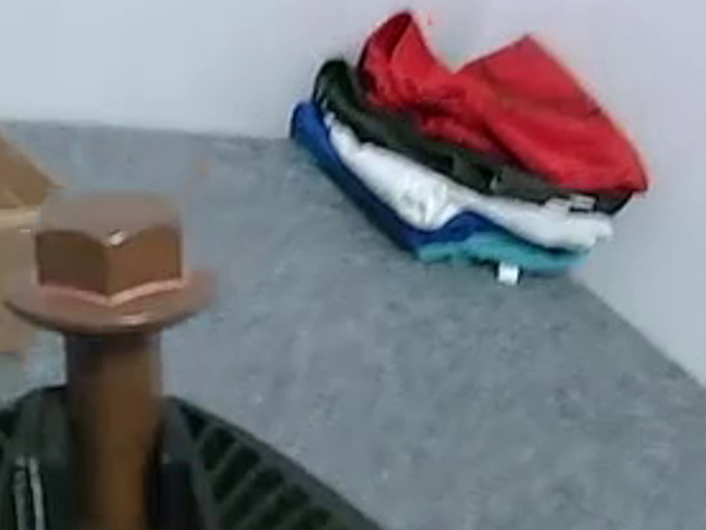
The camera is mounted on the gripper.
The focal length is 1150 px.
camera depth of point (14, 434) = 0.119 m
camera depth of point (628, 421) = 0.653 m
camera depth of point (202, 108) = 0.709 m
